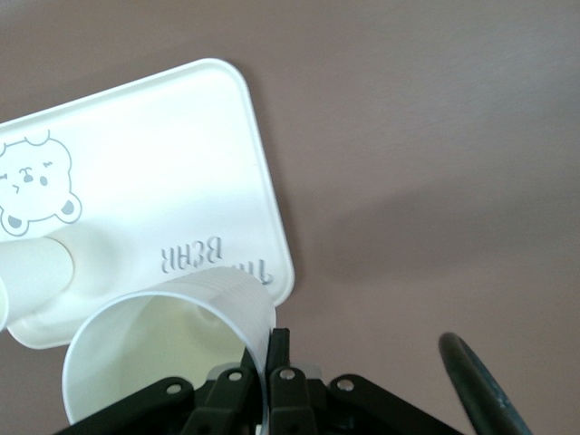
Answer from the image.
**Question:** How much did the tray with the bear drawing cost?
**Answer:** Can't tell from the photo

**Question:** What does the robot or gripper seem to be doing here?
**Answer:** Handling a white cup by a tray

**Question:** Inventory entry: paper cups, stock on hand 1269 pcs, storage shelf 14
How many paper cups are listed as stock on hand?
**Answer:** 1269 pcs

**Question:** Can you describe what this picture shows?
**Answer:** A black gripper is at a white cup beside a white tray printed with a bear face, with another white cup-like object at the left edge, all on a brownish surface.

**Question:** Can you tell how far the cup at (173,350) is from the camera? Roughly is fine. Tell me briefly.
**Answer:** 8 inches from the camera.

